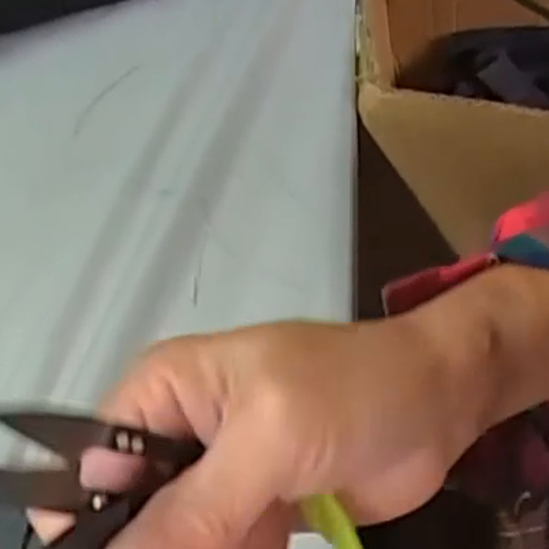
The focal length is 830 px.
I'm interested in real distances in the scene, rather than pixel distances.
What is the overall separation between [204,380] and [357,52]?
0.346 m

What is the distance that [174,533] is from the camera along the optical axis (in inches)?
7.73

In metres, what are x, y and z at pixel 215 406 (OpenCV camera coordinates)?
(-0.015, 0.034, 0.219)

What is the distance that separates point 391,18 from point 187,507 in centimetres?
90.5

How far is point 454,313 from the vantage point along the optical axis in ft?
0.831

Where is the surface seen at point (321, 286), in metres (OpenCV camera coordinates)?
(0.026, 0.006, 0.445)

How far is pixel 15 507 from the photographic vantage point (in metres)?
0.377

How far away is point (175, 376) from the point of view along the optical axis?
22.0 cm

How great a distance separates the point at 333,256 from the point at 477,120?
4.81 inches

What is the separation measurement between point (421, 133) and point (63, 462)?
353 millimetres

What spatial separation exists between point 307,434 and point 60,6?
1.446 ft

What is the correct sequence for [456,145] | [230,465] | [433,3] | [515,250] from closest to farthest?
[230,465]
[515,250]
[456,145]
[433,3]

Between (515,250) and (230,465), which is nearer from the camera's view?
(230,465)

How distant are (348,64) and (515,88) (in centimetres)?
56.4

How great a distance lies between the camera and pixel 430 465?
240 millimetres

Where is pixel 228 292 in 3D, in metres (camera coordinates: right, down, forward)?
(-0.023, 0.009, 0.446)

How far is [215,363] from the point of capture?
220 mm

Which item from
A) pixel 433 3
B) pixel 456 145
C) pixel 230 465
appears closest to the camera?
pixel 230 465

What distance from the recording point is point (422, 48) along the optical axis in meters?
1.050

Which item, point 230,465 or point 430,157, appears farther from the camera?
point 430,157

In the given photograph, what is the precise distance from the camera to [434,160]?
20.05 inches

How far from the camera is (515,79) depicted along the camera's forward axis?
0.981 meters

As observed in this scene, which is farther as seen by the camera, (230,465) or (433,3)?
(433,3)
